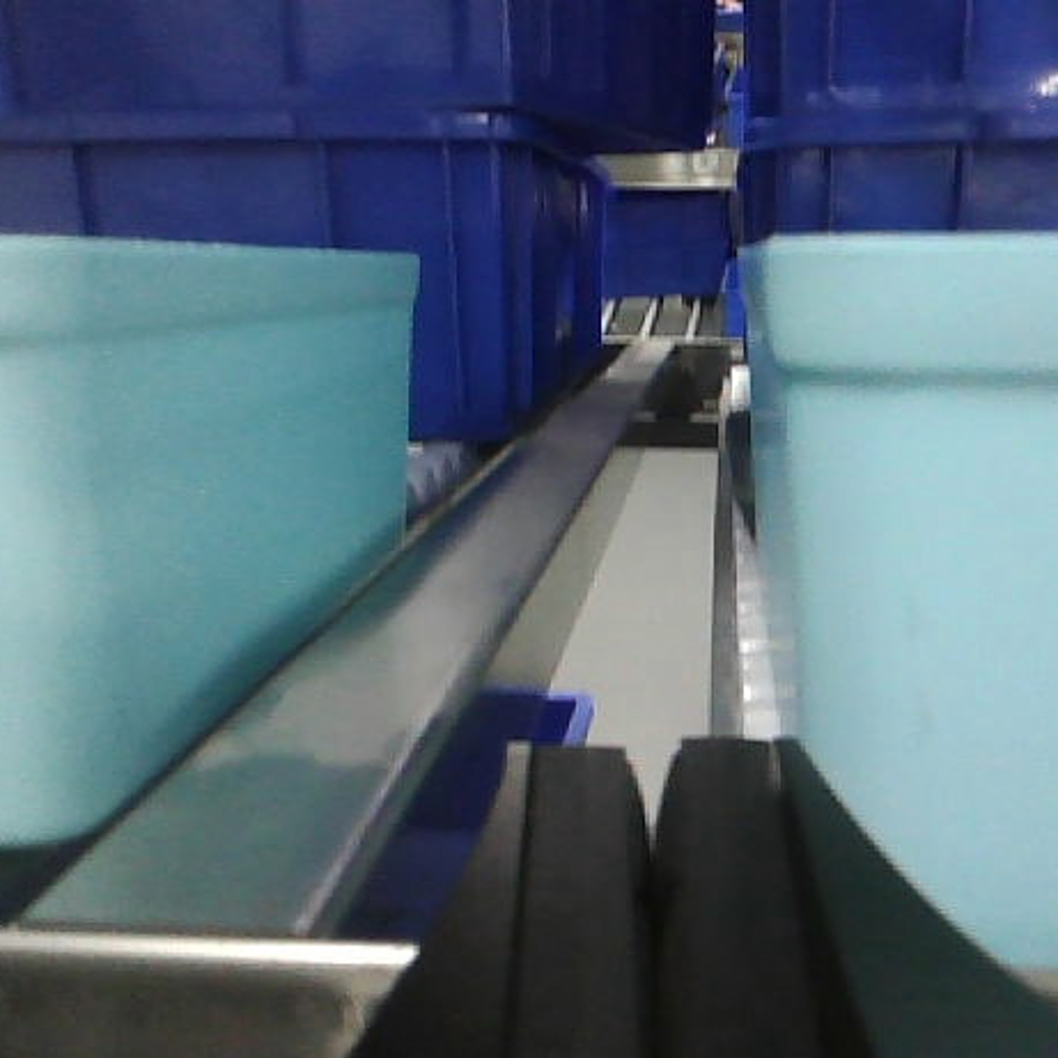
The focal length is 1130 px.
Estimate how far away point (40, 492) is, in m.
0.21
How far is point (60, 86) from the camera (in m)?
0.58
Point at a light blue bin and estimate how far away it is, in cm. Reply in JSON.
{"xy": [157, 430], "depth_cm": 24.2}
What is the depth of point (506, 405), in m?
0.61
